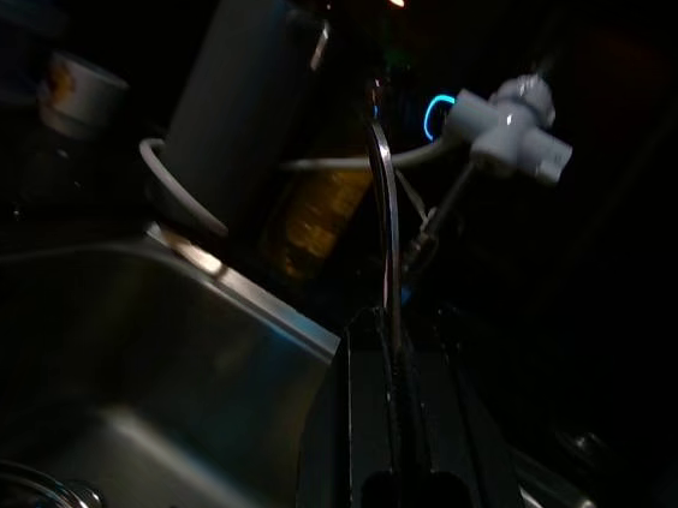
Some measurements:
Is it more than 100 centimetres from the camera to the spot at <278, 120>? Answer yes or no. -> No.
